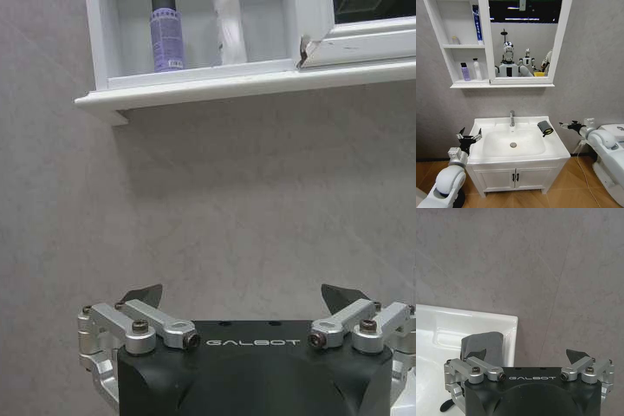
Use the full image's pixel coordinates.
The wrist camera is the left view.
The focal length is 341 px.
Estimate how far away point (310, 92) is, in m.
0.553
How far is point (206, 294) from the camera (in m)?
0.578
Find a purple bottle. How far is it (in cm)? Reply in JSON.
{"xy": [167, 35], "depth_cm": 47.1}
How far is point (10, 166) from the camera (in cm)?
57.5
